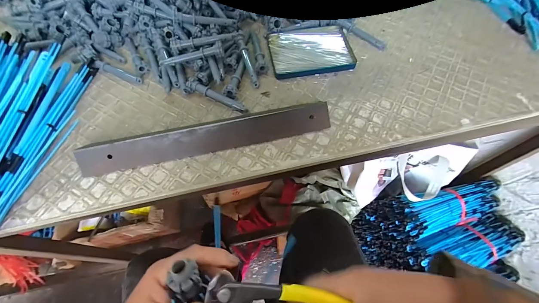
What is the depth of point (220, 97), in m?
0.338
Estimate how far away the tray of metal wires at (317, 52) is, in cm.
39.4
